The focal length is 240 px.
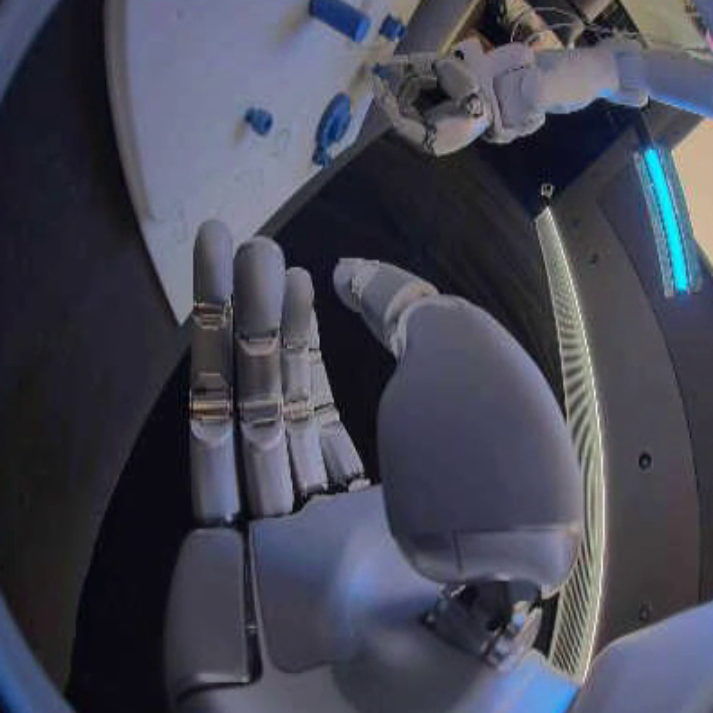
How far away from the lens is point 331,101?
0.727ft

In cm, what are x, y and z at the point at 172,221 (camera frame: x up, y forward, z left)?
(6.9, 12.3, 12.1)

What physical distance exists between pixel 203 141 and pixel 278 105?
0.255ft

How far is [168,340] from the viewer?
0.205 m

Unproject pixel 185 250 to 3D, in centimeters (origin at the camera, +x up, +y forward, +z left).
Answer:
(6.4, 15.5, 13.3)

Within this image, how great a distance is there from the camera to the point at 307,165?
283 mm

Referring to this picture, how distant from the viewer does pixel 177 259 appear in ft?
0.496

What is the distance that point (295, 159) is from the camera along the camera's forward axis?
0.786ft

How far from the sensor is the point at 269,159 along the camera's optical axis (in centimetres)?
19.3

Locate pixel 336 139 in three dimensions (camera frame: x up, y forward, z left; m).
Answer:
(0.221, 0.263, 0.029)

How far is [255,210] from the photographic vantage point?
228 mm

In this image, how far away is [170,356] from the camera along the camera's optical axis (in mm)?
221

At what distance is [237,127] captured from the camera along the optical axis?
12.6 centimetres
